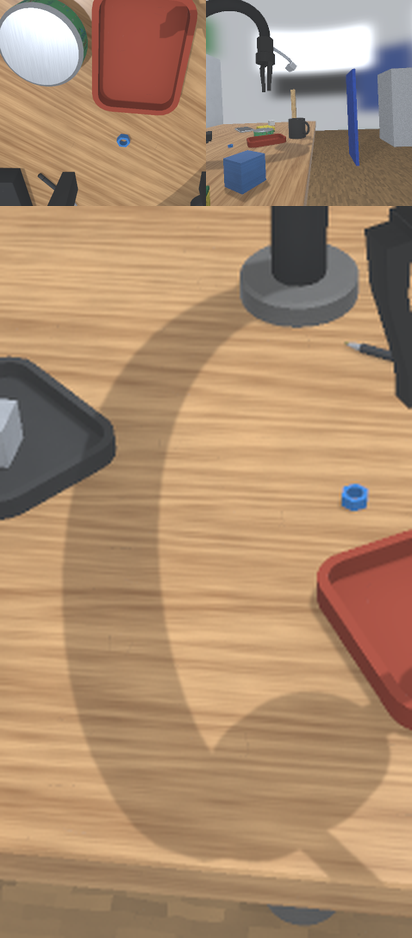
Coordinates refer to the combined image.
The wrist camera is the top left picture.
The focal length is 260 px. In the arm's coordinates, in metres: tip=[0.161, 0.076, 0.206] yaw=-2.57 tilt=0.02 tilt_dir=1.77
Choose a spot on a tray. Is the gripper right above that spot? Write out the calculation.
Tray: at (141, 50)
Where the gripper would land: (138, 47)
Gap right in the picture ≈ 0.002 m
Gap up in the picture ≈ -0.004 m
Picture right, in the arm's axes = (cos(yaw), sin(yaw)) = (cos(-2.57), sin(-2.57)) = (-0.841, -0.541)
Picture up, in the arm's axes = (-sin(yaw), cos(yaw)) = (0.541, -0.841)
Move = gap right × picture right + gap up × picture up = 0.002 × (-0.841, -0.541) + (-0.004) × (0.541, -0.841) = (-0.004, 0.002) m
New position = tip + move = (0.161, 0.076) + (-0.004, 0.002) = (0.157, 0.078) m
Distance to move = √((-0.004)² + 0.002²) = 0.004 m
Lined up (within 0.02 m)? 0.004 < 0.02, so yes
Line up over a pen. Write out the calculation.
Pen: at (48, 182)
Where the gripper would land: (138, 47)
Gap right in the picture ≈ -0.142 m
Gap up in the picture ≈ -0.213 m
Picture right, in the arm's axes = (cos(yaw), sin(yaw)) = (cos(-2.57), sin(-2.57)) = (-0.841, -0.541)
Picture up, in the arm's axes = (-sin(yaw), cos(yaw)) = (0.541, -0.841)
Move = gap right × picture right + gap up × picture up = -0.142 × (-0.841, -0.541) + (-0.213) × (0.541, -0.841) = (0.004, 0.256) m
New position = tip + move = (0.161, 0.076) + (0.004, 0.256) = (0.165, 0.332) m
Distance to move = √(0.004² + 0.256²) = 0.256 m
Lined up to begin with (within 0.02 m)? 0.256 ≥ 0.02, so no
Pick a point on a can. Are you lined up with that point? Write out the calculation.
Can: at (42, 41)
Where the gripper would land: (138, 47)
Gap right in the picture ≈ -0.093 m
Gap up in the picture ≈ 0.018 m
Picture right, in the arm's axes = (cos(yaw), sin(yaw)) = (cos(-2.57), sin(-2.57)) = (-0.841, -0.541)
Picture up, in the arm's axes = (-sin(yaw), cos(yaw)) = (0.541, -0.841)
Move = gap right × picture right + gap up × picture up = -0.093 × (-0.841, -0.541) + 0.018 × (0.541, -0.841) = (0.088, 0.035) m
New position = tip + move = (0.161, 0.076) + (0.088, 0.035) = (0.249, 0.111) m
Distance to move = √(0.088² + 0.035²) = 0.095 m
Lined up (within 0.02 m)? 0.095 ≥ 0.02, so no
